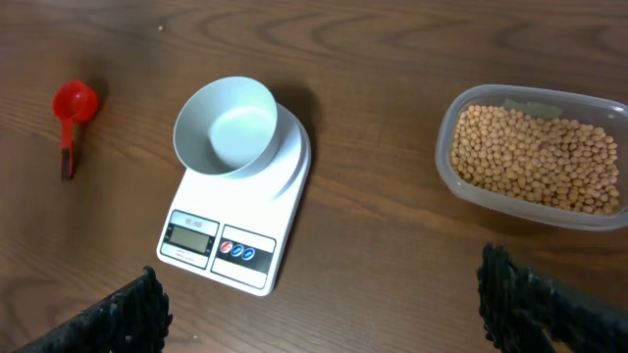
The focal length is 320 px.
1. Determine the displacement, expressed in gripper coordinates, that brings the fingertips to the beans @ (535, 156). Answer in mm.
Right by 202 millimeters, down by 32 millimeters, forward by 197 millimeters
